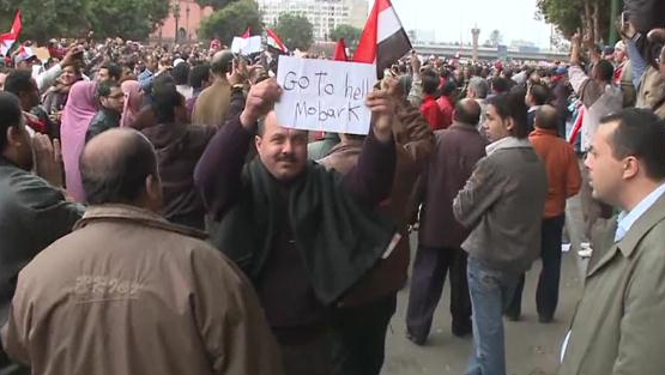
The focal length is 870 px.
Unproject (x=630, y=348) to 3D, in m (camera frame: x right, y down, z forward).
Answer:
(0.84, 0.45, 2.44)

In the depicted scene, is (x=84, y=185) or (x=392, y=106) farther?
(x=392, y=106)

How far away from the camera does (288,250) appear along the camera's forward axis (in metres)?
3.49

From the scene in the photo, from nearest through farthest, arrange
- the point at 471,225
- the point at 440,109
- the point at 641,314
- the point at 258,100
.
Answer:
1. the point at 641,314
2. the point at 258,100
3. the point at 471,225
4. the point at 440,109

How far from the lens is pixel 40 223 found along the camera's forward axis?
10.8 feet

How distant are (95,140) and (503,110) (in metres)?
3.24

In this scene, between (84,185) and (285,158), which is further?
(285,158)

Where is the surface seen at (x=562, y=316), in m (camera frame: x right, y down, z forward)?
(1.98, 1.11, 7.44)

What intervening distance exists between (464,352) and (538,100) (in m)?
3.75

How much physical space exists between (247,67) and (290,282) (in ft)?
18.8

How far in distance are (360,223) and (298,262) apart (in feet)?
0.96

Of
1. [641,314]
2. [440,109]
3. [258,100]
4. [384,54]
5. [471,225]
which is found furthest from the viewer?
[440,109]

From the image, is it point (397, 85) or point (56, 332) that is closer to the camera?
point (56, 332)

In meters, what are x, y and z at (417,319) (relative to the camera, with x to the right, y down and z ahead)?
(0.65, 1.01, 6.66)

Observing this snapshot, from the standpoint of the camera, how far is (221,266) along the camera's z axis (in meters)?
2.57

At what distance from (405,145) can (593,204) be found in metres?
3.45

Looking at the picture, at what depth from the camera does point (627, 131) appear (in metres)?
2.72

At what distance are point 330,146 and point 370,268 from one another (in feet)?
8.62

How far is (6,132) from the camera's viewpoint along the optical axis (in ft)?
11.2

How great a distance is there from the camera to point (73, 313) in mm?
2485

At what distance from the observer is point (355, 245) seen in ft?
11.3

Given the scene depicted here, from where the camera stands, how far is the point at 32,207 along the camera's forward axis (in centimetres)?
329

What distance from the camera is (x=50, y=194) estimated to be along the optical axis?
339 cm
